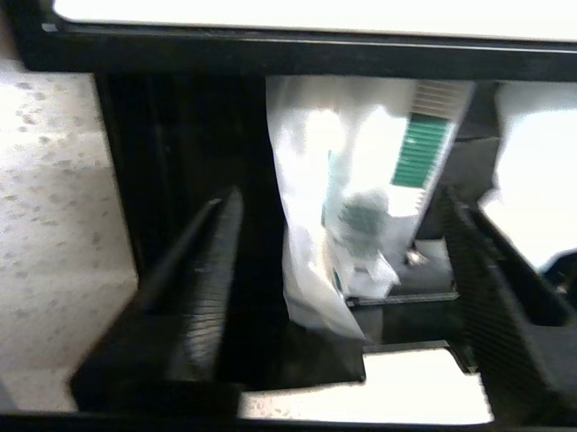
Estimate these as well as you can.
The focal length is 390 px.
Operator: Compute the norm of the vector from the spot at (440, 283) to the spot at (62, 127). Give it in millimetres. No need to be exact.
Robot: 177 mm
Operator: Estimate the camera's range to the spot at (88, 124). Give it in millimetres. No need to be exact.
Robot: 154 mm
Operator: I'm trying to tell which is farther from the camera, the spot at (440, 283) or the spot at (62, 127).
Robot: the spot at (440, 283)
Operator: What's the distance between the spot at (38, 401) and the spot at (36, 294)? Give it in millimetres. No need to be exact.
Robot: 81 mm
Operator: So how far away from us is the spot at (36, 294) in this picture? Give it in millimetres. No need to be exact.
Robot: 189 mm
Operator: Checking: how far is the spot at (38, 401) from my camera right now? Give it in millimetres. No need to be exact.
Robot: 227 mm
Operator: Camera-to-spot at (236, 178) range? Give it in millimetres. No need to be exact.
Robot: 158 mm
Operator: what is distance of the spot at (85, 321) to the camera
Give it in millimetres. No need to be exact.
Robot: 200 mm
